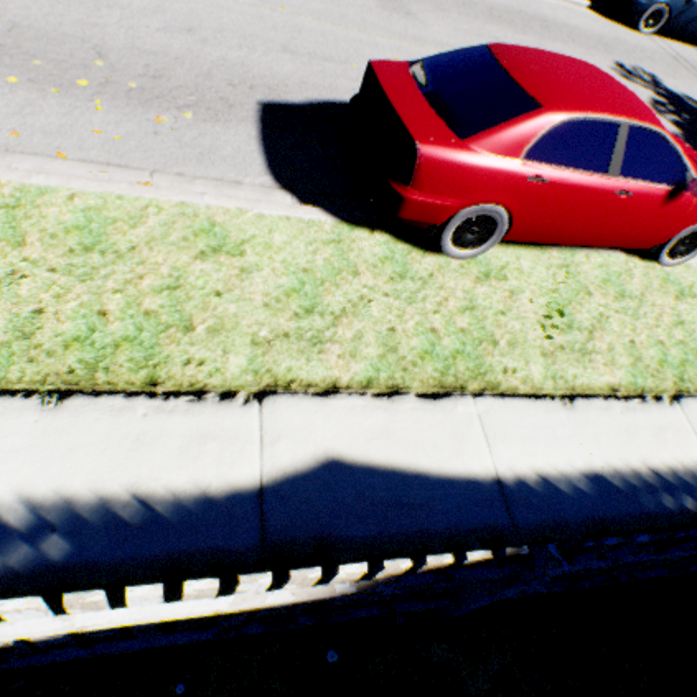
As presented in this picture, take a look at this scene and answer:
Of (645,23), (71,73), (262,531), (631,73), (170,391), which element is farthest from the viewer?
(645,23)

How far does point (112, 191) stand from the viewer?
457cm

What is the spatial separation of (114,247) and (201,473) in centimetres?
202

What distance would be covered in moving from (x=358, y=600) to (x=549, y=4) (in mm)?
13648

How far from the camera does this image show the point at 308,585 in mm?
2280

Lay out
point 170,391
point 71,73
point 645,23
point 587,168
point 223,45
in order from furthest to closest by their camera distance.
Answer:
point 645,23 > point 223,45 > point 71,73 > point 587,168 > point 170,391

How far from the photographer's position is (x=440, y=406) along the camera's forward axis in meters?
4.25

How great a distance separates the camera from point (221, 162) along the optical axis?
5.36m

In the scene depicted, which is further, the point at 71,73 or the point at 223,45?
the point at 223,45

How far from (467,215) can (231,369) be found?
8.46ft

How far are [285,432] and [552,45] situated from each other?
10223 mm

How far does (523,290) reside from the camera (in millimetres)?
5342

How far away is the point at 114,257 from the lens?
4189mm

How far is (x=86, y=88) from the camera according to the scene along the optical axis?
214 inches

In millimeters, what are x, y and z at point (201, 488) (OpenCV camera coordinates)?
(-916, 871, 3399)

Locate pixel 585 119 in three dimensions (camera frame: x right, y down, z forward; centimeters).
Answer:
(215, -208, 459)

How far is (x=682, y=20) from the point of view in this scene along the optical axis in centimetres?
1213

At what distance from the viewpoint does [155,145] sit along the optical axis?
523 centimetres

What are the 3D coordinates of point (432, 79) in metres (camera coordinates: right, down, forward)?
(0.80, -2.57, 4.87)

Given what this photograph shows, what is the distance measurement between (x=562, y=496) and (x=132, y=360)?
3.35 m

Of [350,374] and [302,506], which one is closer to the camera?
[302,506]

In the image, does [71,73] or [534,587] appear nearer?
[534,587]

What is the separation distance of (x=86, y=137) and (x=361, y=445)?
3.94m
